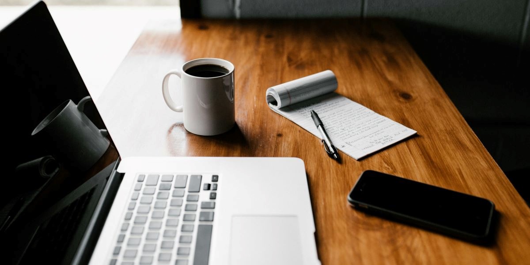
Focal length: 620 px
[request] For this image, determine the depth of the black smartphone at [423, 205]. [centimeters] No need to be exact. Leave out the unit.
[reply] 67
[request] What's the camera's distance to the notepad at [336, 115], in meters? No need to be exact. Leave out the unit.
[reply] 0.86
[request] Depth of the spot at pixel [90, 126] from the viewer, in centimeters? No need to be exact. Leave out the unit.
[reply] 71
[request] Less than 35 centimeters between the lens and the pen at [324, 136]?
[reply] nope
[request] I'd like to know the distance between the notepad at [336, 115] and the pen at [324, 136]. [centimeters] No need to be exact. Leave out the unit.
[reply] 7
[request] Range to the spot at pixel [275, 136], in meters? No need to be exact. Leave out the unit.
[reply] 0.81
